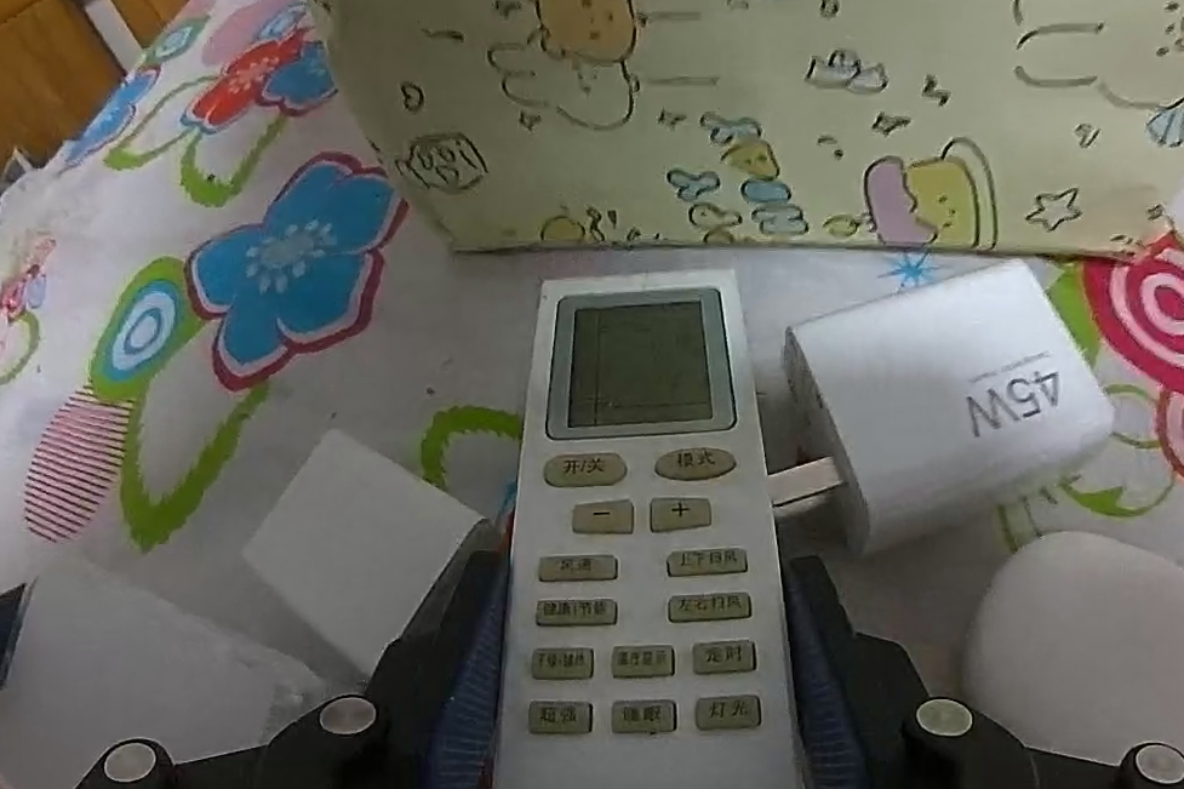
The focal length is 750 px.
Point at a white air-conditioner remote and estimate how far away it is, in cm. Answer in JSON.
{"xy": [648, 690], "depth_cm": 10.0}
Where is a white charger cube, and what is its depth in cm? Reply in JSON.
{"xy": [951, 394], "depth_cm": 13.2}
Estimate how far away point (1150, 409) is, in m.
0.149
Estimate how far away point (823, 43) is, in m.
0.124
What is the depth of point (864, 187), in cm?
15.7
